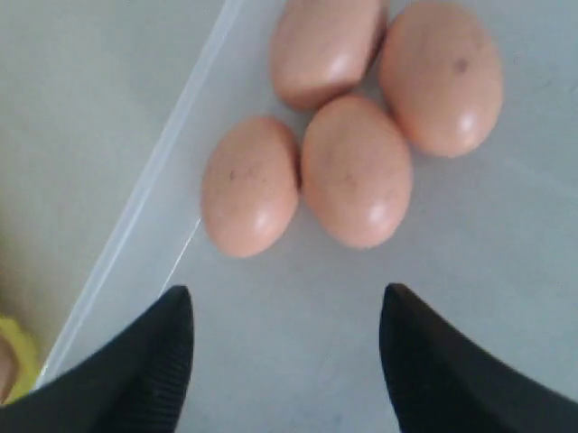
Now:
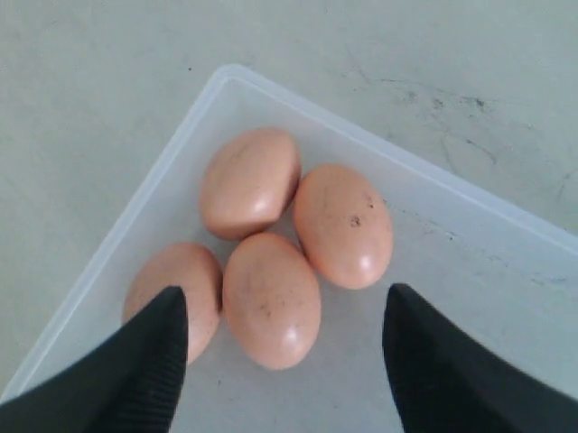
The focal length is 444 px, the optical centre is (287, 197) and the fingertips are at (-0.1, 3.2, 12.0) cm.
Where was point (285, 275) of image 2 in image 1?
[369, 145]
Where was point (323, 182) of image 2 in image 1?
[418, 23]
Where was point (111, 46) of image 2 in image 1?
out of view
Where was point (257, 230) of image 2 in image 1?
[338, 93]
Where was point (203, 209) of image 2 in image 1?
[275, 75]
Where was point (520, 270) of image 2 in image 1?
out of view
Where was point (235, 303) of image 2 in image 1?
[315, 178]
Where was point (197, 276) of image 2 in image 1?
[273, 152]
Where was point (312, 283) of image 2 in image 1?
[401, 150]
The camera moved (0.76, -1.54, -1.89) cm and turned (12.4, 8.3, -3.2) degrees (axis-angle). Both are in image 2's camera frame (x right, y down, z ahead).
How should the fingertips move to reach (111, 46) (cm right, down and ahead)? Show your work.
Match in image 1: out of view, so can't triangulate
Depth by eye: about 26.4 cm
Right of the camera = (x - centre x) * depth / focal length = (111 - 287) * 26.4 / 444 = -10.5 cm
Down from the camera = (y - centre y) * depth / focal length = (46 - 197) * 26.4 / 444 = -9.0 cm
From the fingertips = (right, down, depth) - fingertips = (-10.5, -9.0, 26.4) - (-0.1, 3.2, 12.0) = (-10.4, -12.2, 14.4) cm
Between the fingers? no
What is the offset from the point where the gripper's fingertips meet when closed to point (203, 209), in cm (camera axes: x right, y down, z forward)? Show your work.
Match in image 1: (275, 75)
Lens distortion: small
With the camera's turn undone = (275, 75) rotated by (-12.4, -8.3, 3.2) degrees = (215, 171)
Parallax in y = 171 - 209 = -38 px
Pixels from centre = 171 - 197 = -26 px
Depth = (focal length * move down - pixels from centre * move ahead) / parallax = (444 * (-1.54) - (-26) * (-1.89)) / (-38) = (-683.76 - 49.14) / (-38) = -732.9 / (-38) = 19.3 cm
Right of the camera = (x - centre x) * depth / focal length = (203 - 287) * 19.3 / 444 = -3.7 cm
Down from the camera = (y - centre y) * depth / focal length = (209 - 197) * 19.3 / 444 = 0.5 cm
From the fingertips = (right, down, depth) - fingertips = (-3.7, 0.5, 19.3) - (-0.1, 3.2, 12.0) = (-3.6, -2.7, 7.3) cm
Between the fingers? no
